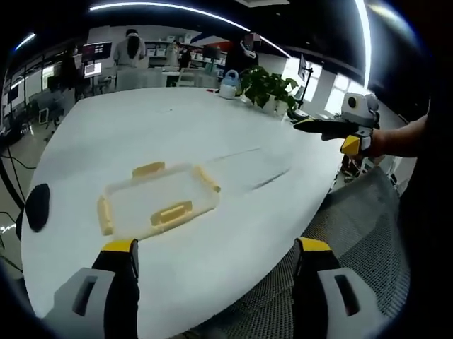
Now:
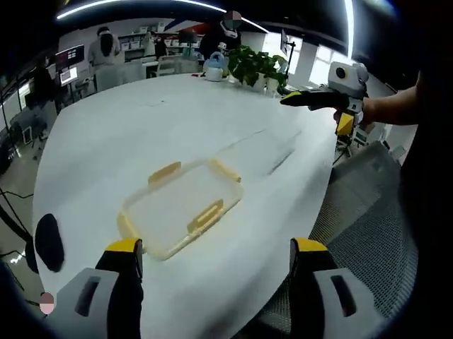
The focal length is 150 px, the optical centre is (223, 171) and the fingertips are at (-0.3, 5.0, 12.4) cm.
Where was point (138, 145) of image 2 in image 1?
[136, 144]
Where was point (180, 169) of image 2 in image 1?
[163, 169]
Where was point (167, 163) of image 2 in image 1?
[152, 161]
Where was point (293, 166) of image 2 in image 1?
[282, 185]
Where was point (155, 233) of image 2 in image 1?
[125, 219]
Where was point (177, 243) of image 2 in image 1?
[140, 232]
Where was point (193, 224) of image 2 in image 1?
[157, 217]
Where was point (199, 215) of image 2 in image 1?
[163, 210]
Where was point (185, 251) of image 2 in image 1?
[147, 241]
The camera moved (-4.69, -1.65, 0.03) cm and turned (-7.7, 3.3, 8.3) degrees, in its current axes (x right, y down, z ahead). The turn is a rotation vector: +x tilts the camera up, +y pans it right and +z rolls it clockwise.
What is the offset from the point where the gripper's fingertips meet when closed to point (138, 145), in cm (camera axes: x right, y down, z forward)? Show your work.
Match in image 1: (136, 144)
Lens distortion: too large to triangulate
Depth ≈ 28.7 cm
Right of the camera ≈ -18.6 cm
Down from the camera ≈ -5.6 cm
Offset = (right, down, depth) − fingertips = (-18.6, -5.6, 28.7) − (-0.3, 5.0, 12.4) = (-18.3, -10.6, 16.3) cm
Would the fingertips close on that exact spot? no
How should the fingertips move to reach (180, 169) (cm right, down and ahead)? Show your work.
Match in image 1: (163, 169)
Lens distortion: small
Without the rotation = (163, 169) rotated by (7.7, -3.3, -8.3) degrees = (151, 158)
Disparity in x = 151 − 180 = -29 px
Pixels from centre = 151 − 223 = -72 px
Depth = (focal length × move right − pixels from centre × move ahead) ÷ disparity = (150 × (-4.69) − (-72) × 0.03) ÷ (-29) = (-703.5 − (-2.16)) ÷ (-29) = -701.34 ÷ (-29) = 24.2 cm
Right of the camera ≈ -7.2 cm
Down from the camera ≈ -0.4 cm
Offset = (right, down, depth) − fingertips = (-7.2, -0.4, 24.2) − (-0.3, 5.0, 12.4) = (-6.9, -5.4, 11.8) cm
Would the fingertips close on that exact spot? no
